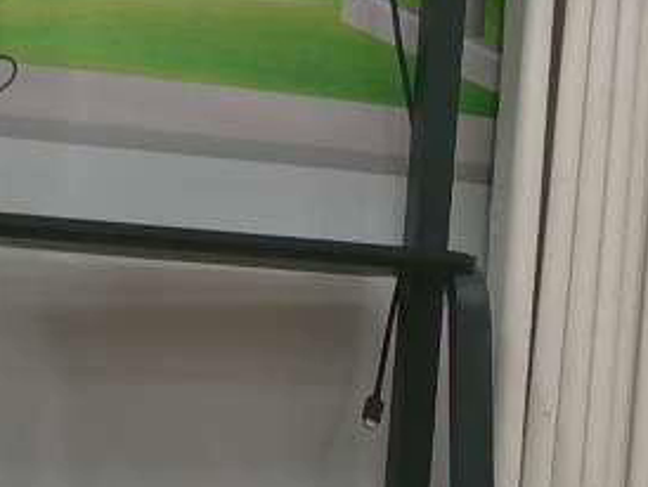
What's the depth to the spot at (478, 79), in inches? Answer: Its depth is about 46.9 inches.
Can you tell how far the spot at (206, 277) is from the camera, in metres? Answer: 1.092 metres, roughly.
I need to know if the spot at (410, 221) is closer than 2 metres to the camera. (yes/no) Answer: Yes
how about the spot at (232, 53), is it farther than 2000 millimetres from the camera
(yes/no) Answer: No
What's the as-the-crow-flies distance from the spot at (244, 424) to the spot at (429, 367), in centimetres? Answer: 23.8 centimetres
